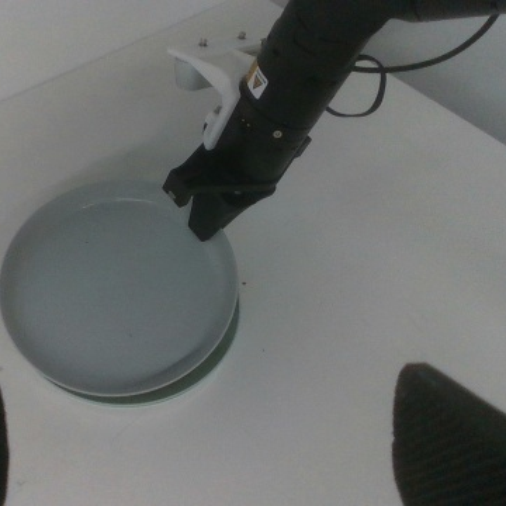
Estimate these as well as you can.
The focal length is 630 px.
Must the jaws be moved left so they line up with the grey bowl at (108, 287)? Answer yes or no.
Yes.

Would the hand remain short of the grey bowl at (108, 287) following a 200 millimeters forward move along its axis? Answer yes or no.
Yes.

